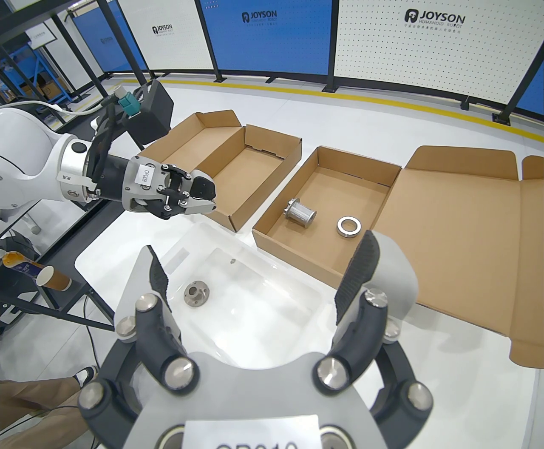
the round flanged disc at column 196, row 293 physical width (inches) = 2.1
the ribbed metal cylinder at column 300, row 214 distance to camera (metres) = 0.447
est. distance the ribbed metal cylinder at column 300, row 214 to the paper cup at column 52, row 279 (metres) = 0.795
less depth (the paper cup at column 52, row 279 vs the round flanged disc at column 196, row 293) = round flanged disc
